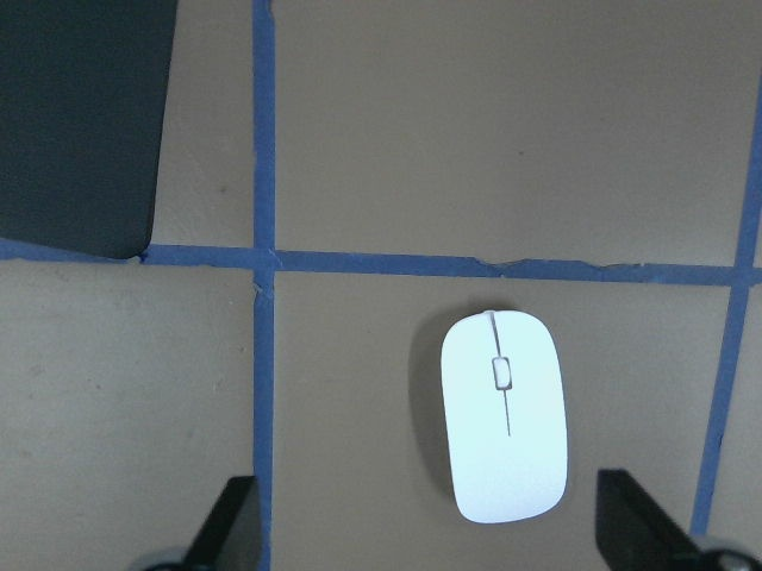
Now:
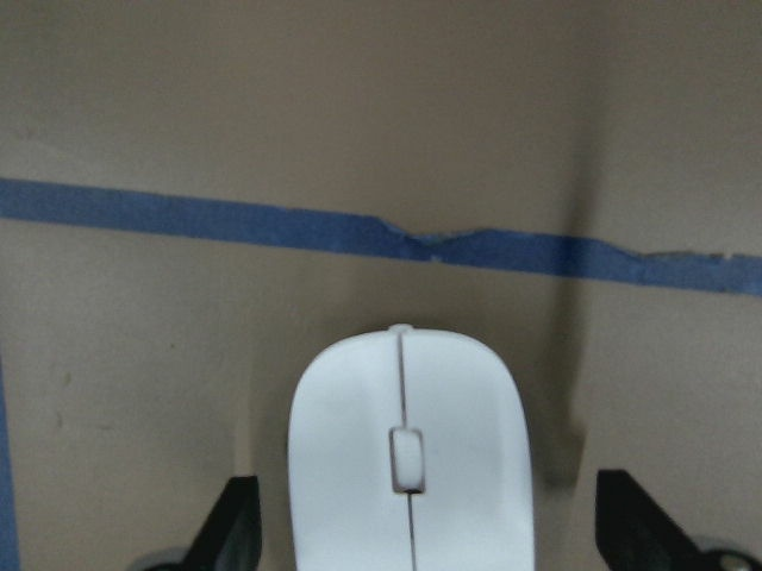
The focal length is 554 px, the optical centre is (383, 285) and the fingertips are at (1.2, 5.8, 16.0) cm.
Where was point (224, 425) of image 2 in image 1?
[395, 372]
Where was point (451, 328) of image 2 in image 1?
[512, 310]
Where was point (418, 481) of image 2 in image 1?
[508, 383]
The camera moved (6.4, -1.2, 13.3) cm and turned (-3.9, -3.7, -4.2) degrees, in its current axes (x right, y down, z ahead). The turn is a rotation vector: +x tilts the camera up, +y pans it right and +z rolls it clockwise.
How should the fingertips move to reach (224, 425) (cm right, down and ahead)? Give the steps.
In image 1: (395, 372)
Lens distortion: small
With the camera's turn undone = (395, 372) rotated by (3.9, 3.7, 4.2) degrees = (426, 336)
Shift in x = 426 - 224 = 202 px
Pixels from centre = 426 - 383 = 43 px
Depth = (focal length * move right - pixels from centre * move ahead) / shift = (554 * 6.4 - 43 * 13.3) / 202 = (3545.6 - 571.9) / 202 = 2973.7 / 202 = 14.7 cm
Right of the camera = (x - centre x) * depth / focal length = (224 - 383) * 14.7 / 554 = -4.2 cm
Down from the camera = (y - centre y) * depth / focal length = (425 - 285) * 14.7 / 554 = 3.7 cm
Offset = (right, down, depth) - fingertips = (-4.2, 3.7, 14.7) - (1.2, 5.8, 16.0) = (-5.4, -2.1, -1.3) cm
Would closing now pinch that exact spot? no
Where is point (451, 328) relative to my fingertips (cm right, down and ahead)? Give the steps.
In image 1: (512, 310)
Lens distortion: small
With the camera's turn undone = (512, 310) rotated by (3.9, 3.7, 4.2) degrees = (549, 283)
Shift in x = 549 - 451 = 98 px
Pixels from centre = 549 - 383 = 166 px
Depth = (focal length * move right - pixels from centre * move ahead) / shift = (554 * 6.4 - 166 * 13.3) / 98 = (3545.6 - 2207.8) / 98 = 1337.8 / 98 = 13.7 cm
Right of the camera = (x - centre x) * depth / focal length = (451 - 383) * 13.7 / 554 = 1.7 cm
Down from the camera = (y - centre y) * depth / focal length = (328 - 285) * 13.7 / 554 = 1.1 cm
Offset = (right, down, depth) - fingertips = (1.7, 1.1, 13.7) - (1.2, 5.8, 16.0) = (0.5, -4.7, -2.3) cm
Would closing now pinch that exact spot? no
